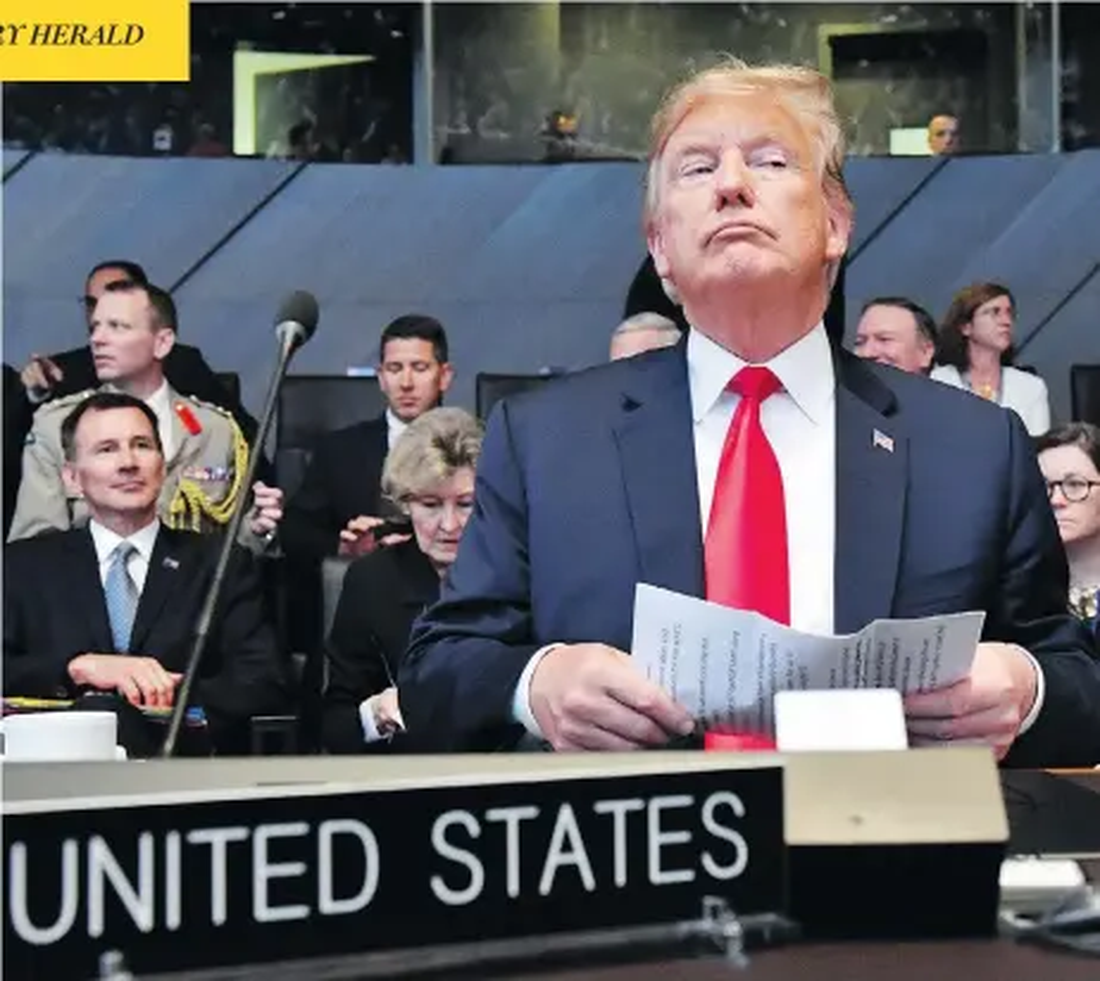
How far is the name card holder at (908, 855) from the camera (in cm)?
87.5
